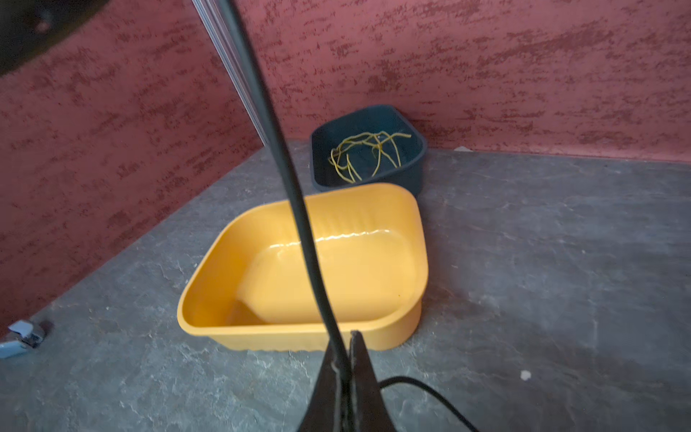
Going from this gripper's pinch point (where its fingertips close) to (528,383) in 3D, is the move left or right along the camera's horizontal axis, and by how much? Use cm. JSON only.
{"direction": "right", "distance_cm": 13.5}

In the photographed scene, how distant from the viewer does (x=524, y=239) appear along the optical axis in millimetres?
254

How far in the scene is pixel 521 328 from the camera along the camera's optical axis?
199mm

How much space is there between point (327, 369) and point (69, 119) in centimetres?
66.9

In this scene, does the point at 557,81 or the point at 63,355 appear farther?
the point at 63,355

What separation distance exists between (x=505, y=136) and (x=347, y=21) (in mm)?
312

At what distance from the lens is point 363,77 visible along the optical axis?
1.507 ft

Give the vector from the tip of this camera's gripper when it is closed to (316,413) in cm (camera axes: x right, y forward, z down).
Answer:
(-0.5, -3.4, -0.3)

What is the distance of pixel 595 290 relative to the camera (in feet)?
0.66

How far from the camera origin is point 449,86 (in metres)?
0.38

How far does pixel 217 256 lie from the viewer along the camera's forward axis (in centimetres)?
29.7

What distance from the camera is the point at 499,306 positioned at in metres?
0.21

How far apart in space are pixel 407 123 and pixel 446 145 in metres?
0.12

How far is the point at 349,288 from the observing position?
0.888ft

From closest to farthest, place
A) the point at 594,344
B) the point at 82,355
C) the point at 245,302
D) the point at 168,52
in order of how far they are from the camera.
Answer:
the point at 594,344, the point at 245,302, the point at 82,355, the point at 168,52

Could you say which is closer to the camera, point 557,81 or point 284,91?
point 557,81

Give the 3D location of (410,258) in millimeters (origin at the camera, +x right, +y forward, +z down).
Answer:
(77, 270, 51)

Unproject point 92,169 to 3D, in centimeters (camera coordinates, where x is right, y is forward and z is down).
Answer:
(-50.6, 49.2, -7.7)

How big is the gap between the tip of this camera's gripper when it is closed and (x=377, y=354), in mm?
145

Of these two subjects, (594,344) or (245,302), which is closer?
(594,344)

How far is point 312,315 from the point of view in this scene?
0.852 ft

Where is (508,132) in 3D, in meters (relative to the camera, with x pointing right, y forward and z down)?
(0.257, 0.373, -0.111)

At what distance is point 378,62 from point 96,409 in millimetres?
573

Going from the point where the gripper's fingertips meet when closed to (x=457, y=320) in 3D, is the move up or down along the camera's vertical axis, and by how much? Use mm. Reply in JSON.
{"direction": "down", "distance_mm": 42}

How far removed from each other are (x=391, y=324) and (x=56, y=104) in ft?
2.19

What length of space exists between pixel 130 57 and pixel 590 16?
75.3 cm

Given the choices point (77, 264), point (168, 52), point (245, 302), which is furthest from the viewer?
point (168, 52)
